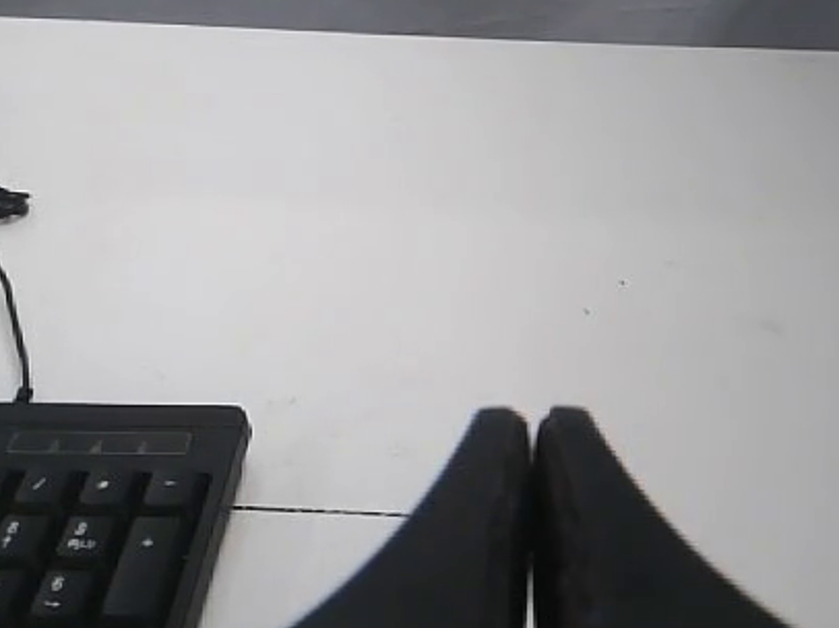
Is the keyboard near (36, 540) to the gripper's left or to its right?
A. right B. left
B. left
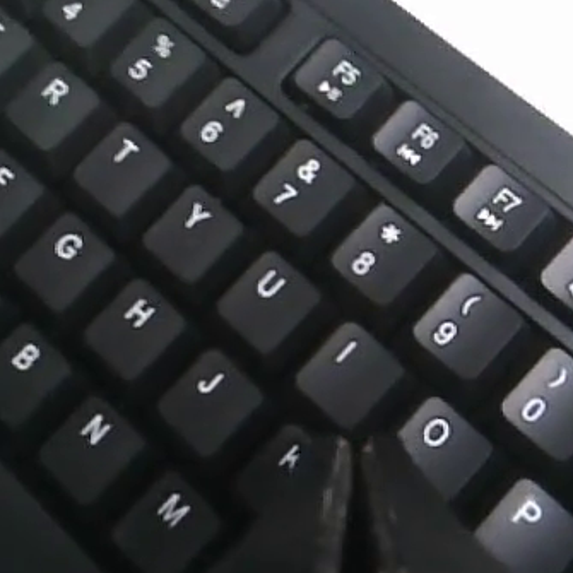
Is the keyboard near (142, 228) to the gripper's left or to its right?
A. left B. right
A. left
